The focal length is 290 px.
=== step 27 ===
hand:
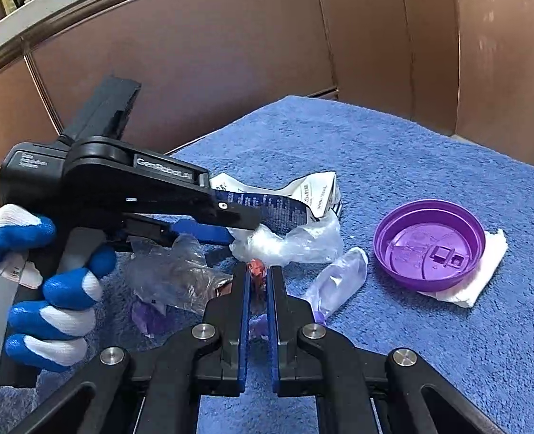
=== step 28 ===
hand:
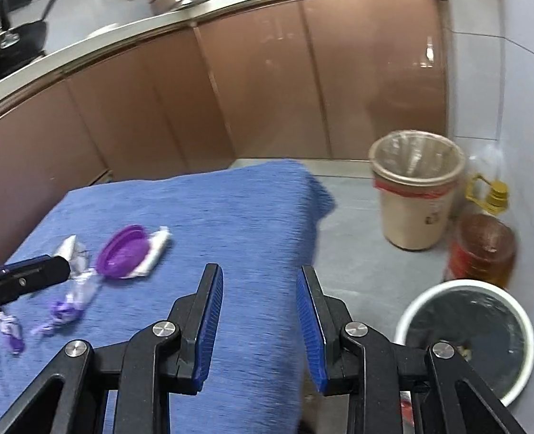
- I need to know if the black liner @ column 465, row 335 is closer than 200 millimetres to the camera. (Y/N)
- N
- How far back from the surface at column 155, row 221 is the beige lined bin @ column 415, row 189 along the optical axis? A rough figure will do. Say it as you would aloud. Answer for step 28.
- two hundred forty-one millimetres
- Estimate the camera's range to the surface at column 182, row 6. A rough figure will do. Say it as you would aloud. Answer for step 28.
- nine hundred two millimetres
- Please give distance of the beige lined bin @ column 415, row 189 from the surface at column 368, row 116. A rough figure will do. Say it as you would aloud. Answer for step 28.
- four hundred thirty-one millimetres
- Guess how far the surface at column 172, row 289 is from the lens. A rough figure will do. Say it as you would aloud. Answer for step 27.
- one hundred eighty-two millimetres
